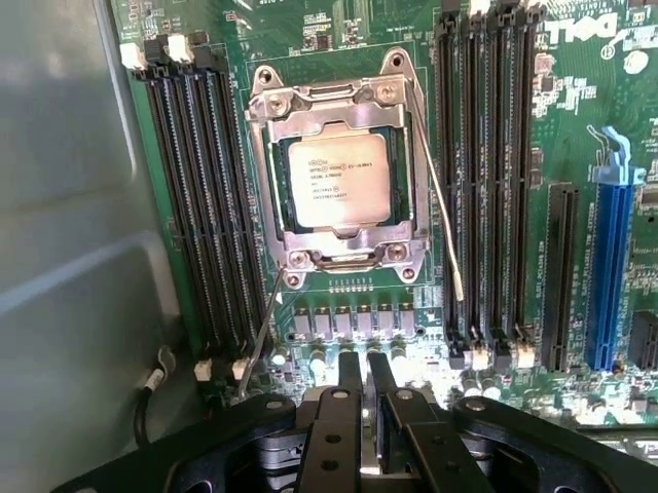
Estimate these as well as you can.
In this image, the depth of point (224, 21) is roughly 16.8 centimeters.
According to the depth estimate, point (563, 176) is 17.3 centimeters from the camera.
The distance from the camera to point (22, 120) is 12.7 centimeters.
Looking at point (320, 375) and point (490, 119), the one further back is point (320, 375).
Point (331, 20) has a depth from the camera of 16.4 centimeters.
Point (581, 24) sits 15.5 centimeters from the camera.
